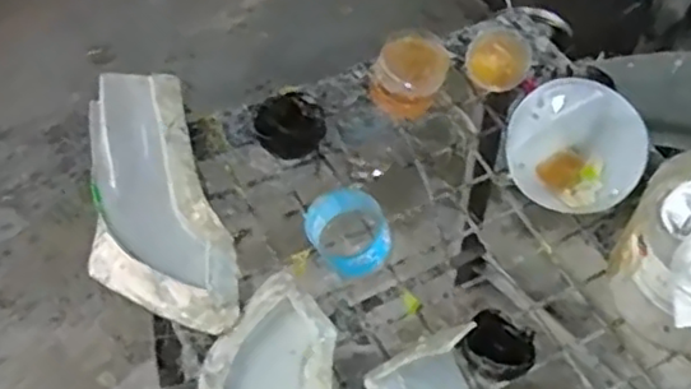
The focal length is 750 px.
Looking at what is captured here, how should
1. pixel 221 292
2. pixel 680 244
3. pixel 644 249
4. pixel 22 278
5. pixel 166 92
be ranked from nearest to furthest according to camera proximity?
pixel 680 244
pixel 644 249
pixel 221 292
pixel 166 92
pixel 22 278

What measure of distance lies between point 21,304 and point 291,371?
1282 mm

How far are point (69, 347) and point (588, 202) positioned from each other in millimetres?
1331

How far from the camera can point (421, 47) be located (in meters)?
0.93

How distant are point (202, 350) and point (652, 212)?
465 mm

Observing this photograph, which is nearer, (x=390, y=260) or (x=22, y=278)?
(x=390, y=260)

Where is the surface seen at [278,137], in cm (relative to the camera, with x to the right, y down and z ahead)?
(-8.1, -6.9, 90.1)

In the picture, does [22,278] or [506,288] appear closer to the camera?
[506,288]

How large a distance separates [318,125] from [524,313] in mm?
324

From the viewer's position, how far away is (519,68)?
94.6cm

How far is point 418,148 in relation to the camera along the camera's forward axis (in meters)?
0.97

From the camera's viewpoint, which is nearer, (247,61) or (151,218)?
(151,218)

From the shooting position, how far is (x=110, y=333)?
1.76 m

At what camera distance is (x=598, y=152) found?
90.4 centimetres

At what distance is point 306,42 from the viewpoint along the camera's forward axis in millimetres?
2343

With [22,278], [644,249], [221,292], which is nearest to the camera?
[644,249]

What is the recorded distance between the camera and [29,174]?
205.8 centimetres

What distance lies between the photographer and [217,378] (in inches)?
29.53

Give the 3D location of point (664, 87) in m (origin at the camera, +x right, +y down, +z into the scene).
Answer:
(0.642, -0.215, 1.504)

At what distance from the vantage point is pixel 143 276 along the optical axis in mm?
790

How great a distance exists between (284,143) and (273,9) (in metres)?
1.47

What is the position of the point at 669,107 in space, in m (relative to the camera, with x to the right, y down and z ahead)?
(0.641, -0.171, 1.478)

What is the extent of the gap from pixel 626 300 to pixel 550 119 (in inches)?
8.66
